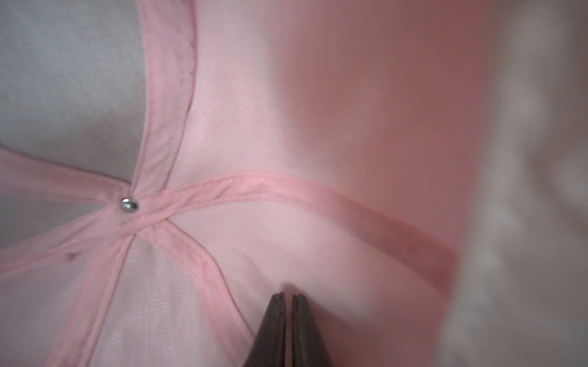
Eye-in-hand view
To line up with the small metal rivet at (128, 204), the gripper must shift left.
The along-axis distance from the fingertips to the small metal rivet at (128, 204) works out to 0.02 m.
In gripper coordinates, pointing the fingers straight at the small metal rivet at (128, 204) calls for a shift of 0.08 m left and 0.04 m up.
